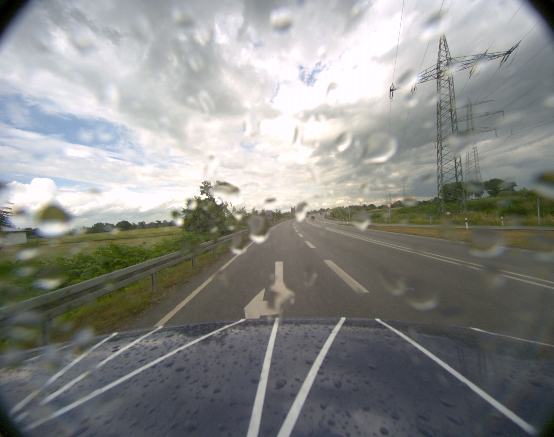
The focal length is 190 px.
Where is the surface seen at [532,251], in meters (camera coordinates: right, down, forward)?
(10.25, 1.25, 7.82)

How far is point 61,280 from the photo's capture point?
6.22 m

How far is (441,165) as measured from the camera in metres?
33.0

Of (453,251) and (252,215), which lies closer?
(453,251)

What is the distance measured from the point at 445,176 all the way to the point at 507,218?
34.6ft

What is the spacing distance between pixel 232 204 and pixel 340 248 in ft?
202

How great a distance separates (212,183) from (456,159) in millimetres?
64384

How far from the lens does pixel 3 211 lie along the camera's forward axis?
46553 mm

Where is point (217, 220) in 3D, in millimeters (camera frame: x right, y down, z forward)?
(-6295, 37, 20184)

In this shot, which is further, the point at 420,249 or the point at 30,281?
the point at 420,249

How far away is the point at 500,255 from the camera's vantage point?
757cm

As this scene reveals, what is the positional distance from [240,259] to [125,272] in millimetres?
4401

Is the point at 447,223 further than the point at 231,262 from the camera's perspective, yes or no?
Yes

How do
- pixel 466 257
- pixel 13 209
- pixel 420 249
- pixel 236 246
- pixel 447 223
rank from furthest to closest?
pixel 13 209
pixel 447 223
pixel 236 246
pixel 420 249
pixel 466 257

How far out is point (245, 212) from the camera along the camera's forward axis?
4002 centimetres

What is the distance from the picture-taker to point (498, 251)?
818 centimetres

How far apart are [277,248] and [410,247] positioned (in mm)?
6806

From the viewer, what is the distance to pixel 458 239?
12870 mm

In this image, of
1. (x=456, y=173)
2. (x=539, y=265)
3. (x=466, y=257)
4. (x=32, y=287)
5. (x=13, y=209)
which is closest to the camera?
(x=32, y=287)

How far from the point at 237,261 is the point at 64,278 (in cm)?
597

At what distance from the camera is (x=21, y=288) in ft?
16.5

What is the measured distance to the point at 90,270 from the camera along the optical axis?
6633mm

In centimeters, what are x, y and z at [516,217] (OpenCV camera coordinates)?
(3051, -34, 2484)
